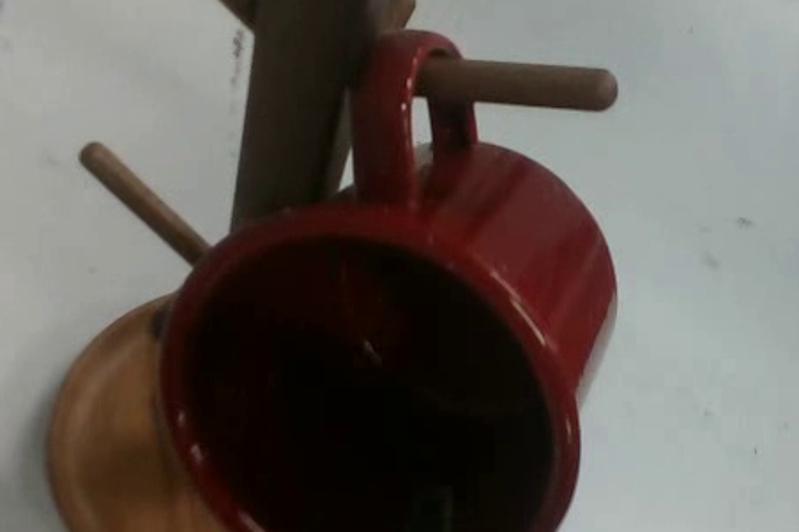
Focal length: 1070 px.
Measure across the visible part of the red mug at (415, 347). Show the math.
Physical size: about 8.8 cm
Edge pixels: (260, 223), (576, 477)
Size in the image = sqrt((576 - 260)^2 + (477 - 223)^2) = 405 px
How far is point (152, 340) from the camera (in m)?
0.470
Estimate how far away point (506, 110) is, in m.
0.623
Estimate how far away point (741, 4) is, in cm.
73.3
